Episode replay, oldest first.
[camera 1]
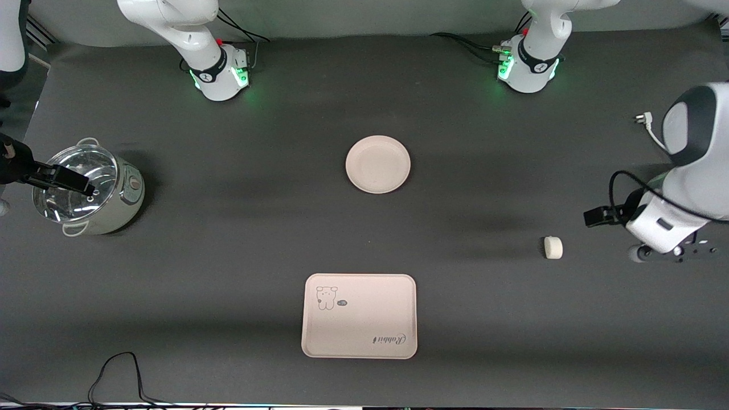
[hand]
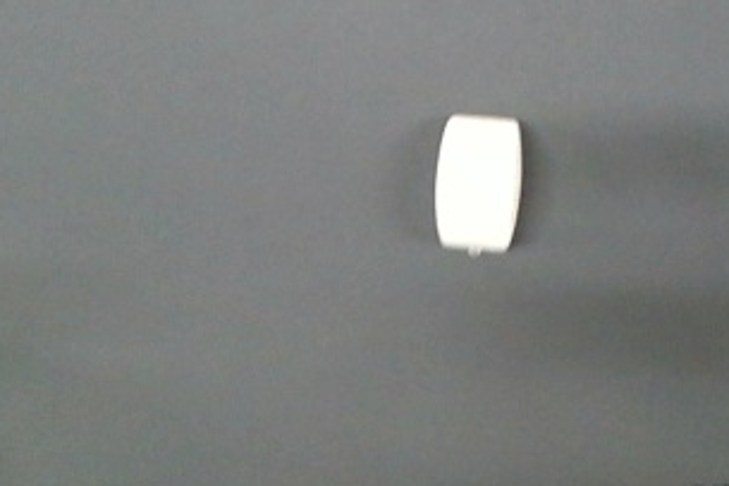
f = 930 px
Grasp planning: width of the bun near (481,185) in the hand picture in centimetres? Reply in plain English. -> Side to side, the width of the bun near (481,185) in the hand picture is about 4.0 centimeters.
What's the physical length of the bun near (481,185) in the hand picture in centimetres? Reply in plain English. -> Taking its longest dimension, the bun near (481,185) in the hand picture measures about 6.4 centimeters.
